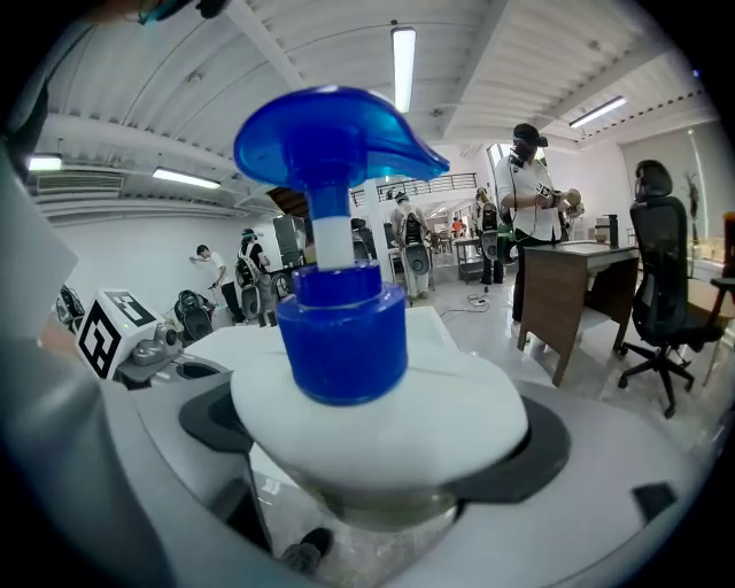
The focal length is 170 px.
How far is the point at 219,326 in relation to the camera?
8.931 ft

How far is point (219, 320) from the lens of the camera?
2708 mm

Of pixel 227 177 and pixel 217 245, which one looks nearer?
pixel 227 177

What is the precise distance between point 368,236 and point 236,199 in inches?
123.95

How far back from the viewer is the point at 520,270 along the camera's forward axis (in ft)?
3.356

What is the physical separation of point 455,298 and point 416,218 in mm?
1233

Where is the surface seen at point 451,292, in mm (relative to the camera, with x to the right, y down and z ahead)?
(1368, 78, 2515)

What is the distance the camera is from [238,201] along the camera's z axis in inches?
124.16

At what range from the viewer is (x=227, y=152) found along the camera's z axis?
179.2cm

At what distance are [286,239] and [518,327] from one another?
402.2 centimetres

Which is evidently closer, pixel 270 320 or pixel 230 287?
pixel 270 320

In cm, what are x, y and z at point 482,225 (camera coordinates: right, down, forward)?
(171.6, -88.8, 213.1)

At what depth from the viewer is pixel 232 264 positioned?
12.151ft

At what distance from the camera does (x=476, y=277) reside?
9.102ft

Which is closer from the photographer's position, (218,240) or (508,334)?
(508,334)

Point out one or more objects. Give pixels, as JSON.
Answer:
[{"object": "bottle", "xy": [385, 432]}, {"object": "desk", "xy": [569, 292]}]

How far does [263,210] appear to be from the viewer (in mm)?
4097

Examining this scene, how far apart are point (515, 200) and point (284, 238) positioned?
381.5 cm
